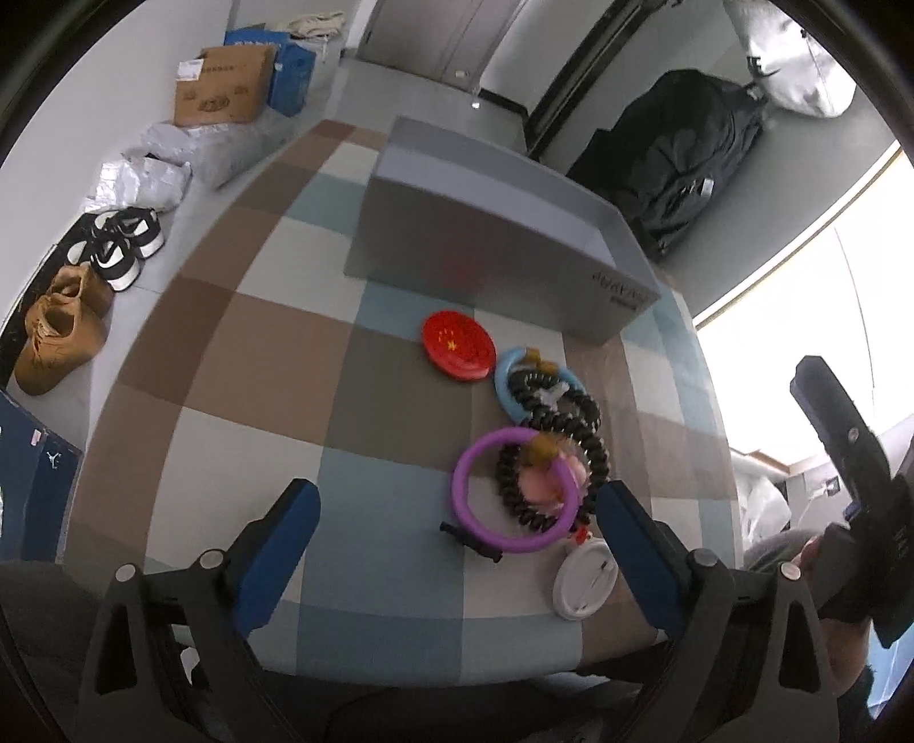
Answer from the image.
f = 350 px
Along a one-metre shelf, which could you line up more of, end to end: the grey box located at (464, 220) or the red round badge? -> the red round badge
Which one is the better candidate to cover up the other by being placed over it, the red round badge or the grey box located at (464, 220)? -> the grey box
